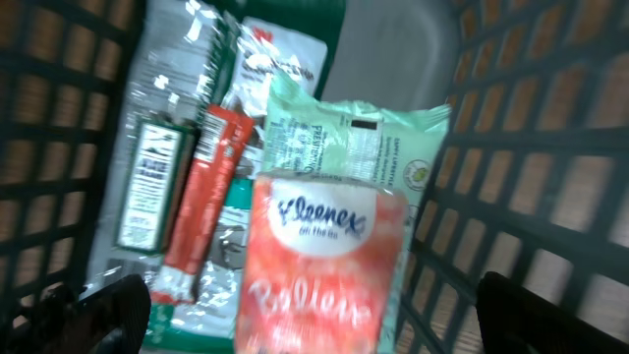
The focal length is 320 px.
In the camera's picture, would you move the gripper up or down to point at the white pouch at (285, 54)? Tell me briefly.
The answer is up.
Can you tell me the distance from the gripper's fingers to the dark green label at (152, 182)? Tell me briefly.
The fingertips are 15.7 centimeters from the dark green label at (152, 182).
Is the arm lined up on the long red-orange stick pack at (201, 187), give or take 4.8 centimeters? (Y/N)
N
To grab the white pouch at (285, 54), do I steer left or right? Tell me briefly.
From what I can see, left.
